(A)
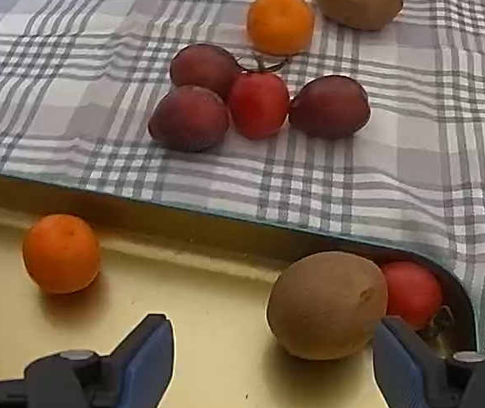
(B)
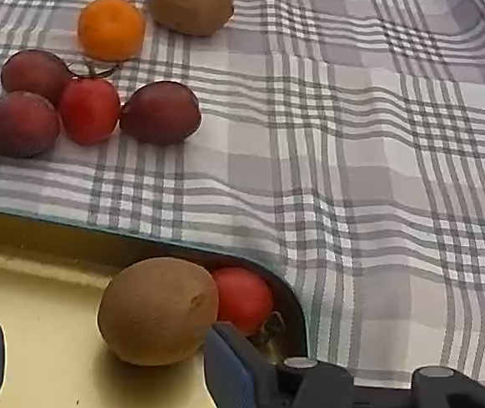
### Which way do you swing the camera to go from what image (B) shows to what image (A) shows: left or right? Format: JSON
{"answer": "left"}

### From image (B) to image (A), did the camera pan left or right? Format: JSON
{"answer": "left"}

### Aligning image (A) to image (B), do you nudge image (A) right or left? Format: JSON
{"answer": "left"}

